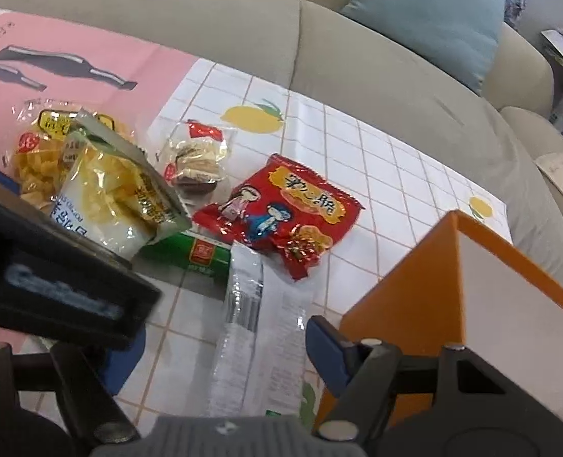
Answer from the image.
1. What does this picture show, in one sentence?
A close-up view past black gripper parts shows several snack-like packets, including a shiny red one, on a white mat with a grid pattern, with an orange-brown box on the right and a beige sofa behind.
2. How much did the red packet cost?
The photo doesn't show what it cost.
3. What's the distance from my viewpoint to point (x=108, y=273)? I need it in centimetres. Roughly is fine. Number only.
8
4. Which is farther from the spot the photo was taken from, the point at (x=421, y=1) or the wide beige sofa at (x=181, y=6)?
point at (x=421, y=1)
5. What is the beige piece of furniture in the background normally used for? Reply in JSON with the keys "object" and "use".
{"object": "sofa", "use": "sitting or lounging on"}
